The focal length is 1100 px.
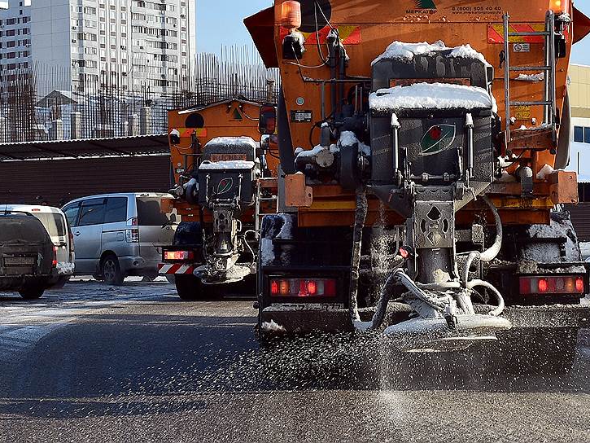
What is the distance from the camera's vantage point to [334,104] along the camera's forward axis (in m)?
8.18

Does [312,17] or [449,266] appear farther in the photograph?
[312,17]

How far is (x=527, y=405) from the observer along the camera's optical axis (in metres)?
6.91

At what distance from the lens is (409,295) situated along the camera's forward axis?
7021mm

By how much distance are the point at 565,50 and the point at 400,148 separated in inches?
71.7

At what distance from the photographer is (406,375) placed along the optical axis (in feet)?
27.6

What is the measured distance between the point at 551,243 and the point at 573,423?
82.6 inches

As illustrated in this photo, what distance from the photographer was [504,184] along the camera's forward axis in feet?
26.1

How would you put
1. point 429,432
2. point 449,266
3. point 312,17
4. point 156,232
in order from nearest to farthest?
point 429,432 → point 449,266 → point 312,17 → point 156,232

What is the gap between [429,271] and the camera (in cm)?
702

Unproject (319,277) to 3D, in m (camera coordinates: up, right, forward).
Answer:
(-0.39, 0.17, 7.81)

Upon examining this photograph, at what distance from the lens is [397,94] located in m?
7.21

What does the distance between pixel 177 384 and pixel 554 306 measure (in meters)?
2.73

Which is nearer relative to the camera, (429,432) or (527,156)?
(429,432)

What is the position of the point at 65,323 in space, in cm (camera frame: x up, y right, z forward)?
(-119, -266, 1271)

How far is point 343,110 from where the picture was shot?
26.6 feet

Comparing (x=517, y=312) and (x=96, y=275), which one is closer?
(x=517, y=312)

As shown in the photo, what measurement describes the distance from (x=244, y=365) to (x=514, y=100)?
118 inches

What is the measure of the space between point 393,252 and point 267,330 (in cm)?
106

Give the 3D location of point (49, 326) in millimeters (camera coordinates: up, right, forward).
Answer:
(-1183, -2779, 12375)

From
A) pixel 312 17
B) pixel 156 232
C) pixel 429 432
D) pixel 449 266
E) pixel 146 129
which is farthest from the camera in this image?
pixel 146 129

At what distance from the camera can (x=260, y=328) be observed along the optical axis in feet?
25.8

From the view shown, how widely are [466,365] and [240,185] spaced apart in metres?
7.03
